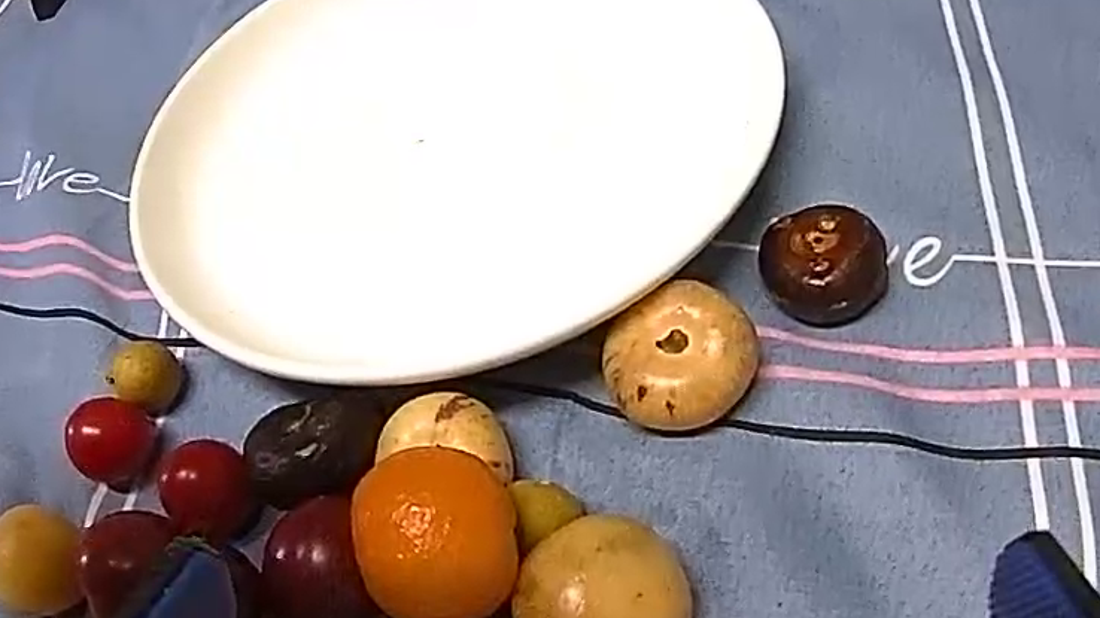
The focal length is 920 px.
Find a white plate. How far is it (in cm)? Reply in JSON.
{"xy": [461, 142], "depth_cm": 35.6}
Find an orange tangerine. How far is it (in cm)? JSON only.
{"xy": [434, 536], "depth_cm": 20.4}
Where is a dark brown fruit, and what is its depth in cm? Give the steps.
Location: (823, 265)
Endpoints: (759, 265), (887, 265)
Span in pixels = 887 - 759 = 128 px
Actual span ~ 4.1 cm
Depth = focal length * actual span / span in pixels = 920 * 4.1 / 128 = 29.5 cm
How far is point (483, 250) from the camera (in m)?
0.320
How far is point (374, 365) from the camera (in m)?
0.266
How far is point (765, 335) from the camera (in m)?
0.287
